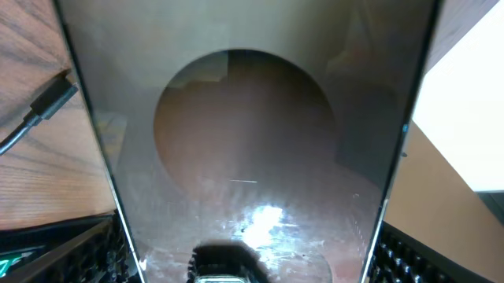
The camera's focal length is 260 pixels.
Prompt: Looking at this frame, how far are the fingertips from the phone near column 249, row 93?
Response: around 5.9 cm

